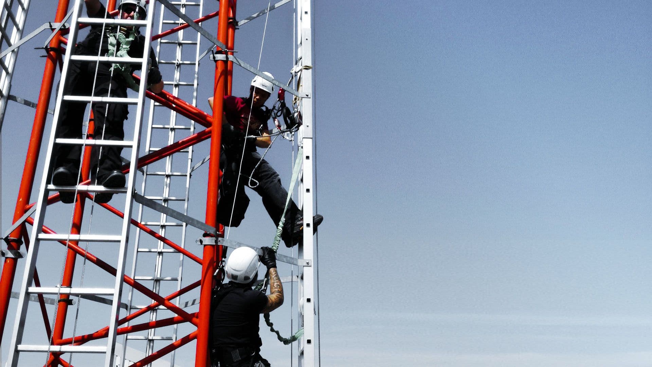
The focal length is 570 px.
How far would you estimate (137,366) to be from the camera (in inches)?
257

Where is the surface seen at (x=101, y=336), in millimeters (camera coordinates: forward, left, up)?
(6215, 2430, -1654)

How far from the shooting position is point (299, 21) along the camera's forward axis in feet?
25.0

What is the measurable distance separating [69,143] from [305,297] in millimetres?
2942

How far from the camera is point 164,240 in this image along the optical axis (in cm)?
677

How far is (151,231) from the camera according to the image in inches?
277

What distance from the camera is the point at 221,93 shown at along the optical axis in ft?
22.9

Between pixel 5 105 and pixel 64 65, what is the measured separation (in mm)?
2793

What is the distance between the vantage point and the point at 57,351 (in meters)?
4.77

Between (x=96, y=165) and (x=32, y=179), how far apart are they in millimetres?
1291

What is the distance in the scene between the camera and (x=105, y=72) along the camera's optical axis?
5977mm

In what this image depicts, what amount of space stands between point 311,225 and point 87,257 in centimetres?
254

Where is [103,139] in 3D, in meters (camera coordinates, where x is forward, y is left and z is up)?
(5.45, 2.11, 0.41)

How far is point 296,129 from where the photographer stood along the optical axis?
727cm

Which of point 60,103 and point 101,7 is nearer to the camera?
point 60,103

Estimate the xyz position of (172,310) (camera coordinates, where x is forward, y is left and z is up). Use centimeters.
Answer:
(644, 172, -142)

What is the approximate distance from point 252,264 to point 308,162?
1705 millimetres

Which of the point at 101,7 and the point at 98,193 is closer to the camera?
the point at 98,193

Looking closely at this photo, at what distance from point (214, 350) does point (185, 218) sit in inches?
55.2

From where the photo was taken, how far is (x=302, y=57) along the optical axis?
24.2 feet

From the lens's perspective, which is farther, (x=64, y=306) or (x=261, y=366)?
(x=64, y=306)
